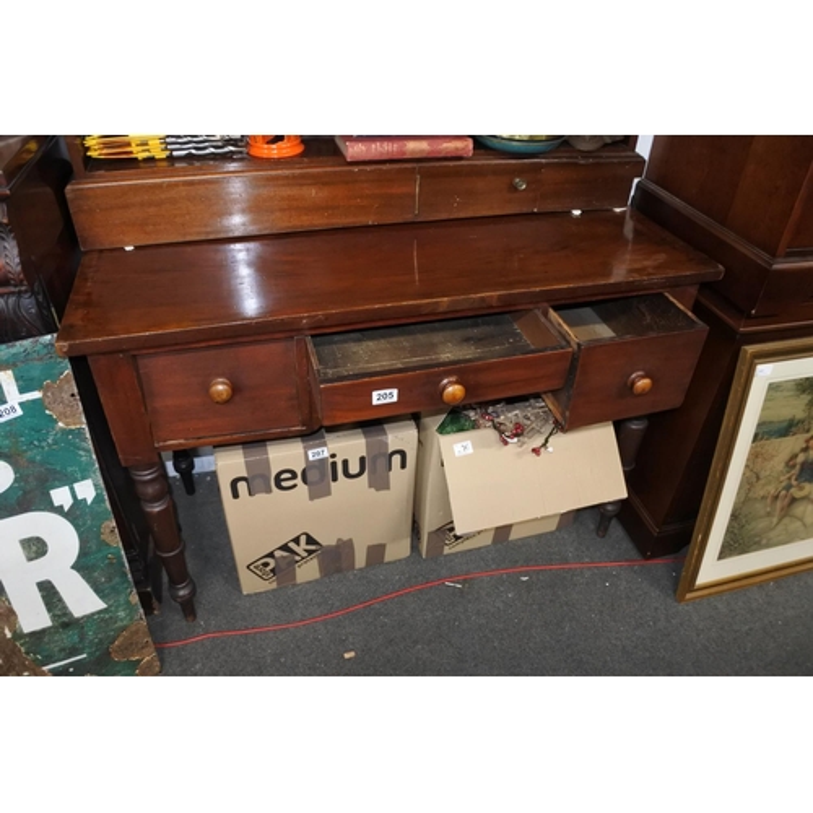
For the antique mahogany desk located at [369, 299] and the cardboard box located at [506, 483], which is farther from the camera? Answer in a sentence.
The cardboard box is farther.

which is bigger between the orange plastic object and the book on shelf
Tell me briefly.
The book on shelf, at its longest.

Which item takes up more length in the real world, the antique mahogany desk located at [369, 299] or the cardboard box located at [506, 483]? Answer in a sentence.
It's the antique mahogany desk.

how far is it the antique mahogany desk located at [369, 299] to the cardboard box located at [506, 483]
Tell me briefly.
approx 0.62 m

